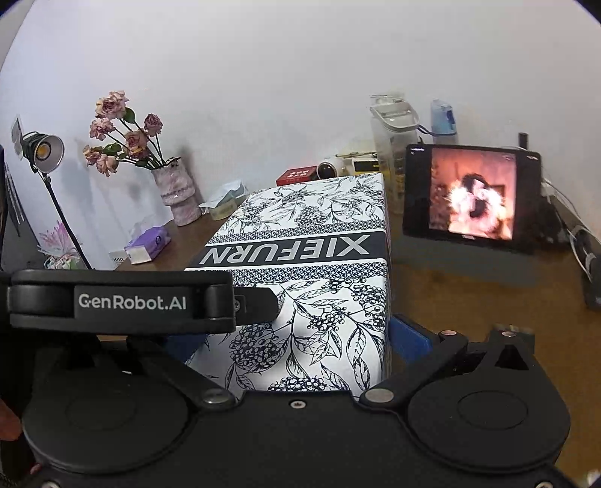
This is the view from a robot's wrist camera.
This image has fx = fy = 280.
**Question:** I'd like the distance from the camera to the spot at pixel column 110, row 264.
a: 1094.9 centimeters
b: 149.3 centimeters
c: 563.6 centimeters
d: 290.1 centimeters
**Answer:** b

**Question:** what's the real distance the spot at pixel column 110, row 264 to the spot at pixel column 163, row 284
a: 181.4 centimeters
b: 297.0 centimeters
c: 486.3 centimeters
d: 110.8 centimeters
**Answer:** a

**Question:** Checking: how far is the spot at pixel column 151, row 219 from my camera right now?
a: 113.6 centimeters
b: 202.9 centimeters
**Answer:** a

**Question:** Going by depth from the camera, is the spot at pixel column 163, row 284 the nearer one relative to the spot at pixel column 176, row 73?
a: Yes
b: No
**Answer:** a

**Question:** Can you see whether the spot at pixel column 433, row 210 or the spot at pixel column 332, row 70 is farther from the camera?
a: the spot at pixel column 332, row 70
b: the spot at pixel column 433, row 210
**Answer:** a

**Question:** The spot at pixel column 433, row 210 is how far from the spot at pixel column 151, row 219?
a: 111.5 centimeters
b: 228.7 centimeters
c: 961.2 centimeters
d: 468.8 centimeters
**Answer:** a

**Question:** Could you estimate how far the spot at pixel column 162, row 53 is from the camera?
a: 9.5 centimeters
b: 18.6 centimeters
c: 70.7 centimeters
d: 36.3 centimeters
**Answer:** c

